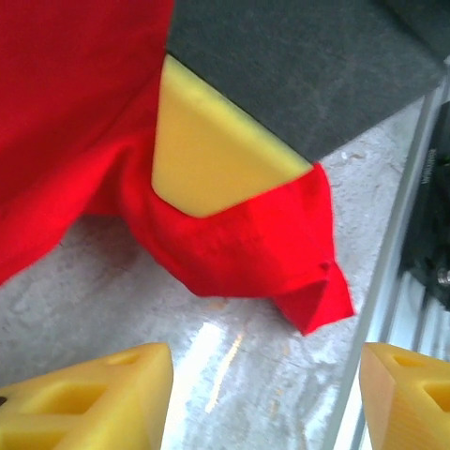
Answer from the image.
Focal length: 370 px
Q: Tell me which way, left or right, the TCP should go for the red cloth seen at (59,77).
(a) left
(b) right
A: (a)
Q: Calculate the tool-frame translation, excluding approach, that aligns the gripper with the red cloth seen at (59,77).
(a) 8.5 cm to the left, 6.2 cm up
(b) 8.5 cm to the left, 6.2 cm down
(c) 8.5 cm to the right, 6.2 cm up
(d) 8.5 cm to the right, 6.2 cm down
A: (a)
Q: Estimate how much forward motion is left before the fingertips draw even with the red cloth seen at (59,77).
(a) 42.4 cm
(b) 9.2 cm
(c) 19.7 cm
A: (b)
